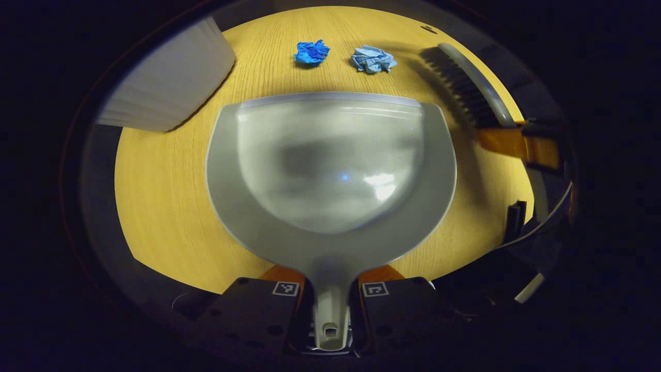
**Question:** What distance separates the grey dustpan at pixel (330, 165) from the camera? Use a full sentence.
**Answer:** Seen from the camera, the grey dustpan at pixel (330, 165) lies at a depth of 150 mm.

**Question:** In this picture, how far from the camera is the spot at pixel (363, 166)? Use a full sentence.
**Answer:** The distance from the camera to the spot at pixel (363, 166) is 150 mm.

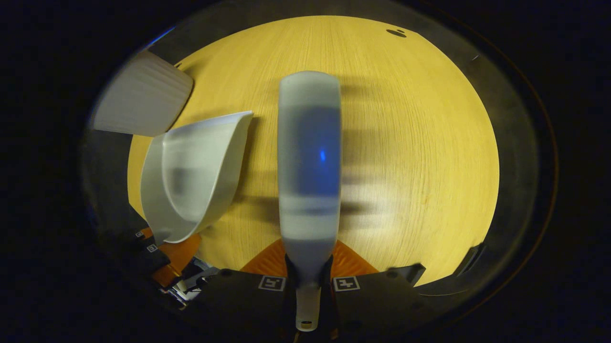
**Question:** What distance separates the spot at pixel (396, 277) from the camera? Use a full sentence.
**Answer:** Seen from the camera, the spot at pixel (396, 277) lies at a depth of 56 mm.

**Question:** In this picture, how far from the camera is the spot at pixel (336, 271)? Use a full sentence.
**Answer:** The distance from the camera to the spot at pixel (336, 271) is 79 mm.

